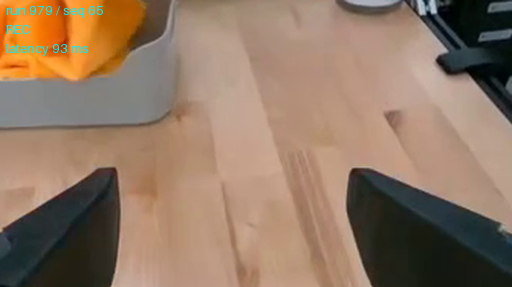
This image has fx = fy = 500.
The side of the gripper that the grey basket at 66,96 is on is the left.
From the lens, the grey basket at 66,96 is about 39.8 cm away.
